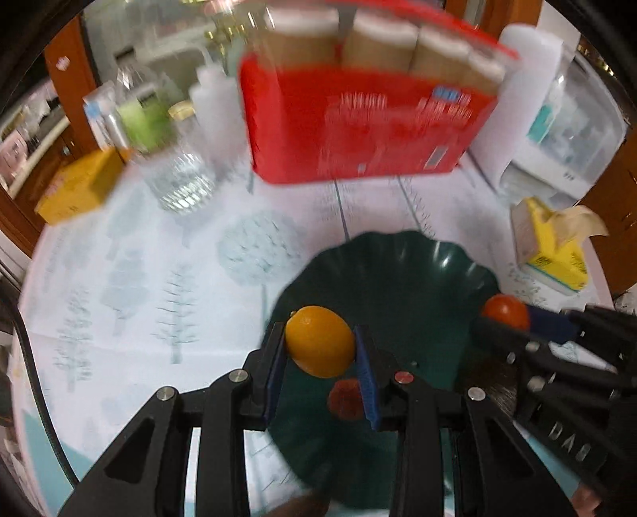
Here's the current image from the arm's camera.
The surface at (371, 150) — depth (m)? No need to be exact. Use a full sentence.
From where the picture was taken, the surface at (371, 150) is about 0.23 m away.
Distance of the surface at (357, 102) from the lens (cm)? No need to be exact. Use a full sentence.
From the lens, the surface at (357, 102) is about 17 cm away.
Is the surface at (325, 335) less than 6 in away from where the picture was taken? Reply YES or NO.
YES
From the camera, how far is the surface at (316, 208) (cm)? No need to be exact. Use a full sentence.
The surface at (316, 208) has a depth from the camera of 25 cm.
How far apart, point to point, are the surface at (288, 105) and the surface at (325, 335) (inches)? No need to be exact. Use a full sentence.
Between the surface at (288, 105) and the surface at (325, 335), the distance is 7 in.
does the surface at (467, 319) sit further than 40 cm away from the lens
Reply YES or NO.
NO
